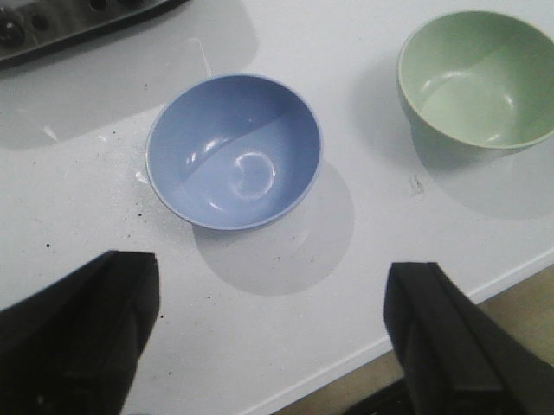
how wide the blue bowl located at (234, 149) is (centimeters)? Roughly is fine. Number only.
13

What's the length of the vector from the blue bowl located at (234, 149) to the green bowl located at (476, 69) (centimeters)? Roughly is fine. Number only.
23

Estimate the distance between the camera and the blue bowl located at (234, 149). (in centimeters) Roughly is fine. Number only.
37

